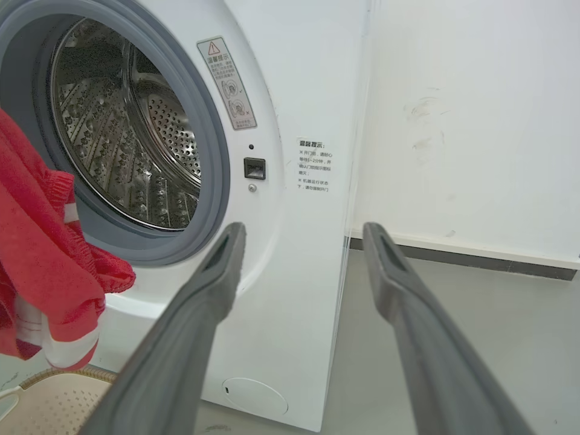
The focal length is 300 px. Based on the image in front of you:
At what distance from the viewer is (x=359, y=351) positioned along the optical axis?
661 millimetres

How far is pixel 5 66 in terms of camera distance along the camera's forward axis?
0.341 m

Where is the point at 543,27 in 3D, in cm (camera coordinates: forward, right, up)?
(60.1, 55.1, 41.4)

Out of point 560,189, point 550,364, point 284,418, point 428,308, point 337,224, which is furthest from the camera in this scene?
point 560,189

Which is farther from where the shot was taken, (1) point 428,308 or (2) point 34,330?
(2) point 34,330

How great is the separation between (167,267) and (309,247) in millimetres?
223

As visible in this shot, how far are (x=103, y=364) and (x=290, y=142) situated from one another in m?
0.596

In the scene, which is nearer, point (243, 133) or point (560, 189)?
point (243, 133)

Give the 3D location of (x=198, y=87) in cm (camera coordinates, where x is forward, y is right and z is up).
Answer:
(28.2, -8.7, 12.3)

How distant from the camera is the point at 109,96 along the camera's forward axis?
2.157 ft

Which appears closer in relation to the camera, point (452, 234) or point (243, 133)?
point (243, 133)

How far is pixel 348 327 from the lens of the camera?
2.356 ft

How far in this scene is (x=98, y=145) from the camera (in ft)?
2.065

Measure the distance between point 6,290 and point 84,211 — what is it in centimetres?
28.9

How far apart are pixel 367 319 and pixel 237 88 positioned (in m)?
0.642

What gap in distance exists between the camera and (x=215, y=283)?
8.5 cm

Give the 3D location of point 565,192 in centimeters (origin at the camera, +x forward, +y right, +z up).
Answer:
(73.6, 71.9, 6.5)

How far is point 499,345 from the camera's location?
663 millimetres

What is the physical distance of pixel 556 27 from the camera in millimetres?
594

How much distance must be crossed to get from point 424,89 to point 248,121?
0.625 meters

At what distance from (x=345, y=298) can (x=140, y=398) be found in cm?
78.3

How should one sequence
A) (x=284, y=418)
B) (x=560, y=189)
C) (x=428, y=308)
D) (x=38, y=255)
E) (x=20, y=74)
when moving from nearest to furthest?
(x=428, y=308) → (x=38, y=255) → (x=20, y=74) → (x=284, y=418) → (x=560, y=189)

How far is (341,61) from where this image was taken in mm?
223
